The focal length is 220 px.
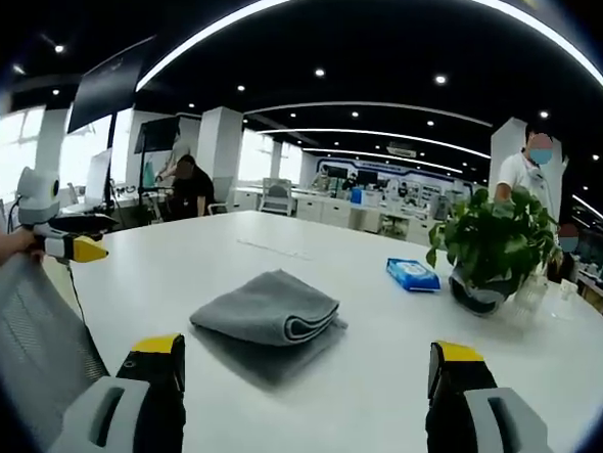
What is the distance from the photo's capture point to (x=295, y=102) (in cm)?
392.5

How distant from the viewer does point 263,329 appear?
0.224 m

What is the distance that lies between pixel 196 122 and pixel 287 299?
518.5cm

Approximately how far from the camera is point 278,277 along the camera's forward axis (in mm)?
385

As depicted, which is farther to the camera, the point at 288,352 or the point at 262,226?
the point at 262,226

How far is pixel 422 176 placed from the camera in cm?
532.7

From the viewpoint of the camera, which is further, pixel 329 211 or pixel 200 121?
pixel 200 121

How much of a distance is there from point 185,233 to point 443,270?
0.969m

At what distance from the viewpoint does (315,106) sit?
13.746ft

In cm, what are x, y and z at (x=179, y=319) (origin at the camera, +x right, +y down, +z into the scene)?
(-19.6, 14.5, 28.1)

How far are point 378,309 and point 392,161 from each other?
6.017m

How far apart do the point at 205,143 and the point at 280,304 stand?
446.5 centimetres

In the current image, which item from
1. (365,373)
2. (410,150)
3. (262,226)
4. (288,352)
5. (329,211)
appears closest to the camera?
(365,373)

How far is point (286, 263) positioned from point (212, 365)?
0.391 m

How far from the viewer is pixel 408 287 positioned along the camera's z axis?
479 millimetres

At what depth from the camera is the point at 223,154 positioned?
13.289ft

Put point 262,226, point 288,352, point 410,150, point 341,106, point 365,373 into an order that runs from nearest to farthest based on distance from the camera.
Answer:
point 365,373 < point 288,352 < point 262,226 < point 341,106 < point 410,150

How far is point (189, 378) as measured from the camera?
178 millimetres

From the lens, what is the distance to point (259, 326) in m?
0.229

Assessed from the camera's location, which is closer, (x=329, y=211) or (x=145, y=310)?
(x=145, y=310)

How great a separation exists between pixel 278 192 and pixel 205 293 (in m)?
2.787

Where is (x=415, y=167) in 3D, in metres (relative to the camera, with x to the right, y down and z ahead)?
(3.217, -1.727, 5.360)

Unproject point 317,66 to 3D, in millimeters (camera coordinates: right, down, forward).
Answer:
(229, -2428, 2609)
